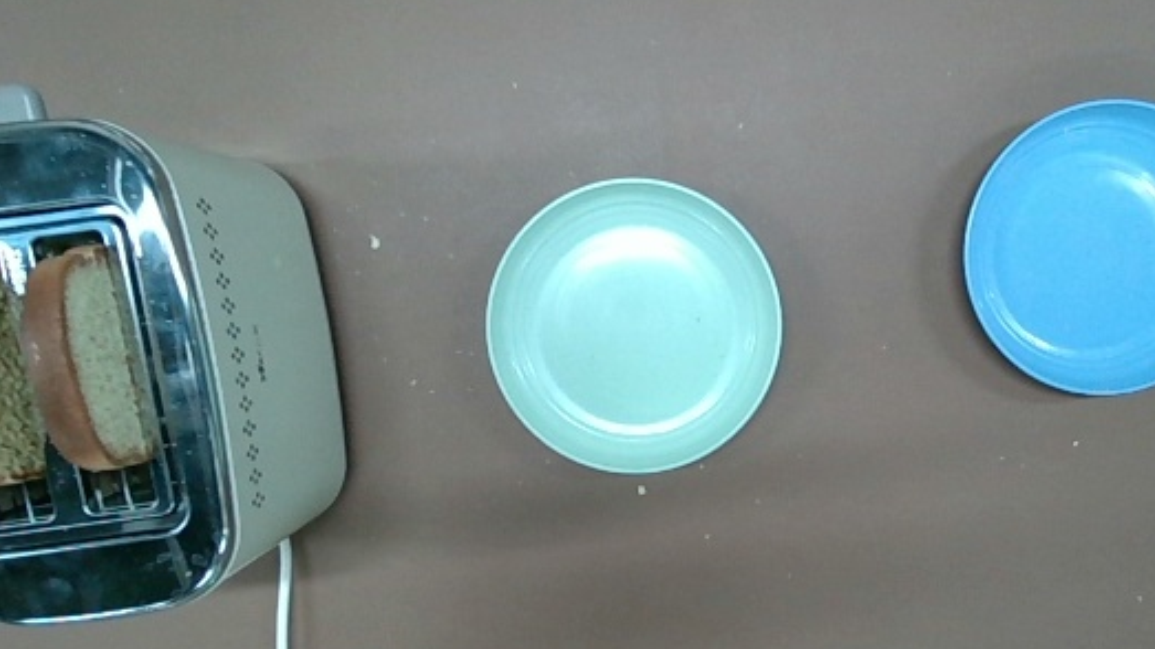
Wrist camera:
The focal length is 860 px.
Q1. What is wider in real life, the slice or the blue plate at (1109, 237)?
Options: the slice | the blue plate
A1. the blue plate

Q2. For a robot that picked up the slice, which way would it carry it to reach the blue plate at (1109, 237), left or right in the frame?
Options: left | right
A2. right

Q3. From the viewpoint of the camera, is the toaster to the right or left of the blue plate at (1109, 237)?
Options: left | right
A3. left

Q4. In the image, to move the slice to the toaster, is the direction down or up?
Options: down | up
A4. up

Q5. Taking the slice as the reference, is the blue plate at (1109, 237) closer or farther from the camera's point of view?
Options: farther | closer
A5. farther

